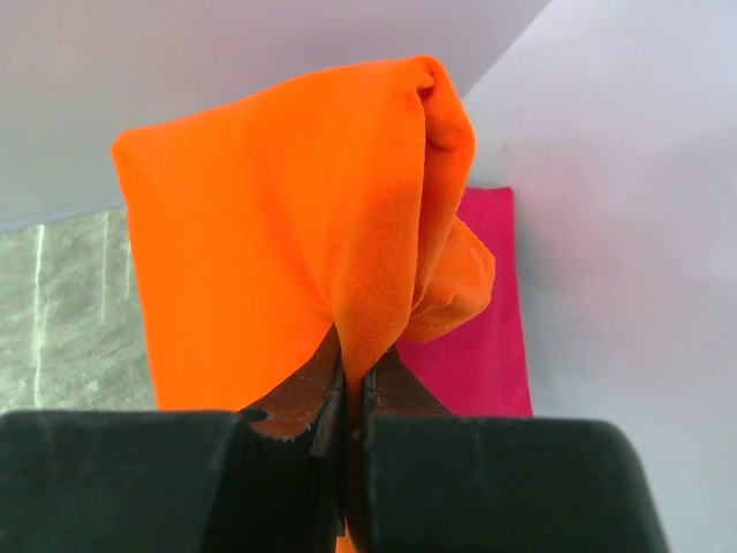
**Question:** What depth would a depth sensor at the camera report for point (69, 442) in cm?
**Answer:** 3.3 cm or so.

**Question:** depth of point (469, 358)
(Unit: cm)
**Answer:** Roughly 33.0 cm.

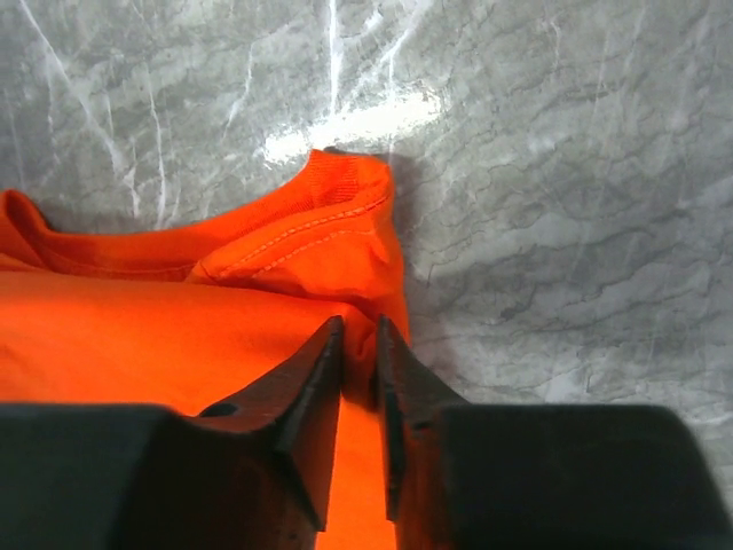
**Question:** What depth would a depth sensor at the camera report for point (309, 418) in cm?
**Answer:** 7.9 cm or so.

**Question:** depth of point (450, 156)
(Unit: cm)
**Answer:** Roughly 14.2 cm.

